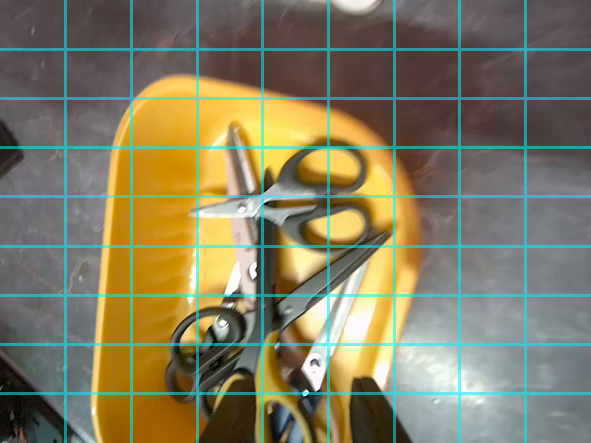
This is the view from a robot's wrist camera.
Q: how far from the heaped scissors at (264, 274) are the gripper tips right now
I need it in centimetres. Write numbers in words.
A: thirteen centimetres
